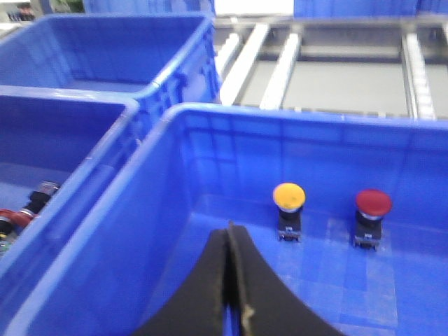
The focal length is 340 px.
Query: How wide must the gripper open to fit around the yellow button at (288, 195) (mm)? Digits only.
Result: 36
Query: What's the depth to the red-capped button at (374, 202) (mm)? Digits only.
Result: 374
